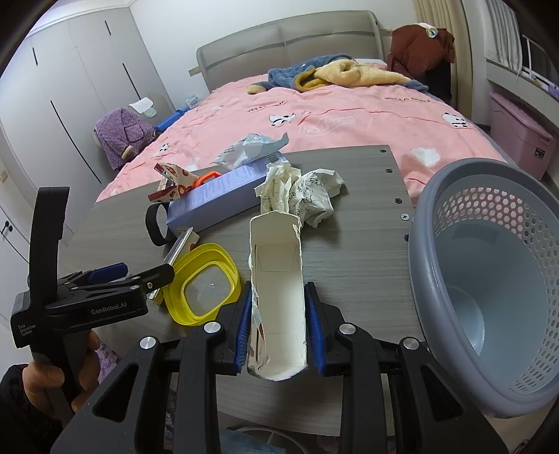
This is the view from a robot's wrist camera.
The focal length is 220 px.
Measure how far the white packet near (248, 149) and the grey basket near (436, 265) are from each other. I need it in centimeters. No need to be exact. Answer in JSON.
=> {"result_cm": 22}
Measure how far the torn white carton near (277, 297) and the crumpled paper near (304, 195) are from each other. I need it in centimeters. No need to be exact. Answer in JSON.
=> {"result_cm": 10}
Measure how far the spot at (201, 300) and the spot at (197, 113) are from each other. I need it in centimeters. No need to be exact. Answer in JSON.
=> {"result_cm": 136}
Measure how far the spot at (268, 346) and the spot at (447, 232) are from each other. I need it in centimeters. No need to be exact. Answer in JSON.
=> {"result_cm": 27}
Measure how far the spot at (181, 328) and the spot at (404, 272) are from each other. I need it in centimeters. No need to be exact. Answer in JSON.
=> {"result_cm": 19}
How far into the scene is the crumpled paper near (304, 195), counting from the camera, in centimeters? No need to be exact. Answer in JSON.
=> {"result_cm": 17}
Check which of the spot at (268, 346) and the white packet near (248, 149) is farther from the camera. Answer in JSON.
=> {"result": "white packet near (248, 149)"}
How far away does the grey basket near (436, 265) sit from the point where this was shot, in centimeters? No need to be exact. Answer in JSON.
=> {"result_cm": 11}
